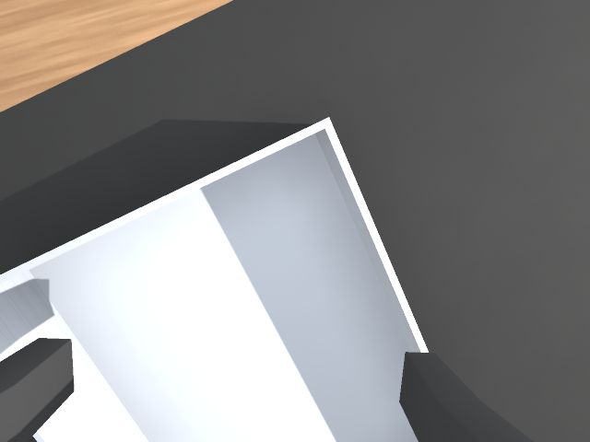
Please tell me the depth of the spot at pixel x=463, y=280 as seen from the camera.
1. 21.1 centimeters 2. 15.0 centimeters 3. 29.6 centimeters 4. 41.6 centimeters
1. 21.1 centimeters
hey which is further back, the bin at x=228, y=310 or the spot at pixel x=140, y=26
1. the spot at pixel x=140, y=26 2. the bin at x=228, y=310
2. the bin at x=228, y=310
the camera and the spot at pixel x=111, y=343 more than 11 centimeters apart?
1. Yes 2. No
1. Yes
Check if the spot at pixel x=165, y=42 is closer to camera than the spot at pixel x=86, y=379.
1. Yes 2. No
1. Yes
Estimate how far from the lens the spot at pixel x=96, y=3 is.
1. 17.1 centimeters 2. 8.8 centimeters 3. 4.6 centimeters 4. 33.0 centimeters
1. 17.1 centimeters
the depth at the spot at pixel x=210, y=75?
1. 31.7 centimeters 2. 18.0 centimeters
2. 18.0 centimeters
Checking: how far is the bin at x=228, y=310 from the spot at pixel x=86, y=379?
1. 6.1 centimeters 2. 4.1 centimeters 3. 9.3 centimeters
3. 9.3 centimeters
